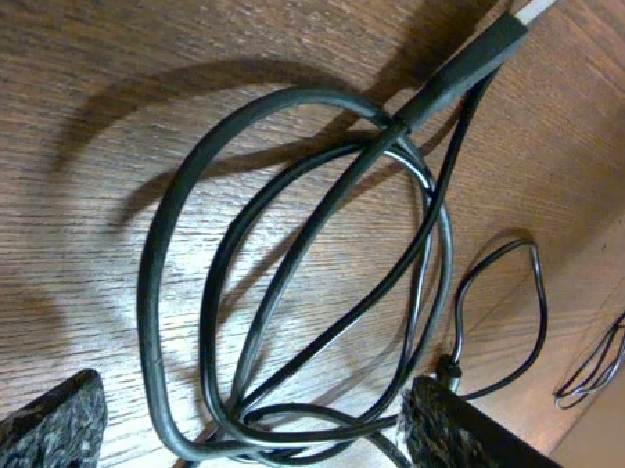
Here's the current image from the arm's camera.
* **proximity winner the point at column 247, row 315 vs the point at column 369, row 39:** the point at column 369, row 39
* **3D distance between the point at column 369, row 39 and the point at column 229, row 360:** 96 mm
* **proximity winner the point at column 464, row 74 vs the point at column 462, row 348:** the point at column 464, row 74
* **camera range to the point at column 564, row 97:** 185 mm
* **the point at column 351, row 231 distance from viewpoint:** 141 mm
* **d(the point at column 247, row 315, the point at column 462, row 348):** 171 mm
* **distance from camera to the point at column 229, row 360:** 134 mm
